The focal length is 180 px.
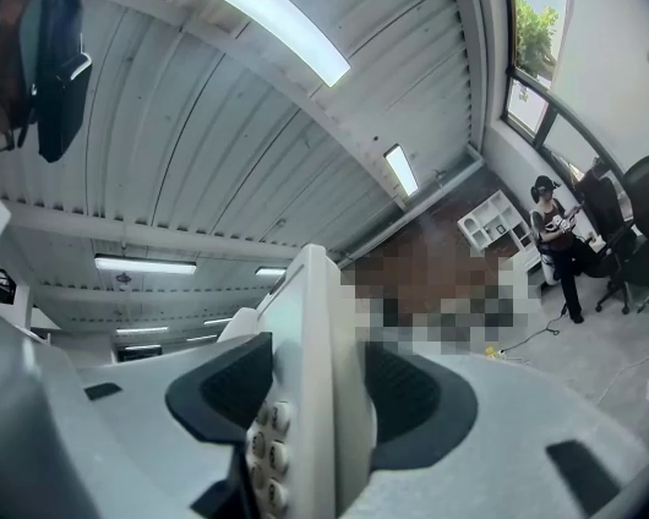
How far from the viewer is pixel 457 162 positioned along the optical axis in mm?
2957

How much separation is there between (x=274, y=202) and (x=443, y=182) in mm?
3256

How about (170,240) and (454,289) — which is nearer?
(170,240)

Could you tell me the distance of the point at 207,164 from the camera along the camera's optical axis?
4.402 feet

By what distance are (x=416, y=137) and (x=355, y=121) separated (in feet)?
3.576

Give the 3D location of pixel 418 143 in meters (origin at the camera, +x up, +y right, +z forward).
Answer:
(1.614, 1.360, 2.154)

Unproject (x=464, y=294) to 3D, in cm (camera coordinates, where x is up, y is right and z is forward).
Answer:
(-70.5, 264.5, 301.2)

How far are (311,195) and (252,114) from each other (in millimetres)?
1297

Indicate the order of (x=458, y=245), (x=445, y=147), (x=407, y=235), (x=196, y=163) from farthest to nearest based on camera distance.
(x=407, y=235) → (x=458, y=245) → (x=445, y=147) → (x=196, y=163)

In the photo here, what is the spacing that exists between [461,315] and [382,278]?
1.754m

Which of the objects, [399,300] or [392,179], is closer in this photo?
[392,179]

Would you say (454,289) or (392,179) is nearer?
(392,179)

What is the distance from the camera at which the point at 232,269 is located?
3.210 meters

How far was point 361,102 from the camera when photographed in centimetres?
135.9

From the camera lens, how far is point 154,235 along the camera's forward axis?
1.618 m

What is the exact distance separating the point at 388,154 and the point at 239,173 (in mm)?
1558

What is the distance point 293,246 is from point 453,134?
3405 millimetres

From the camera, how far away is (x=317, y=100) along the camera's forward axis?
122.4 centimetres

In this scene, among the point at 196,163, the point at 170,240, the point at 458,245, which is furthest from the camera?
the point at 458,245

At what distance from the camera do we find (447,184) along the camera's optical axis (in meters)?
2.887

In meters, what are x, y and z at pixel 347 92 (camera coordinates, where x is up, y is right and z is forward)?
(1.460, 0.220, 1.228)

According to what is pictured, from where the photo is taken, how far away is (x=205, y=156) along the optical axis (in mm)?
1258

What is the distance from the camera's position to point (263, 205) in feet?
6.976
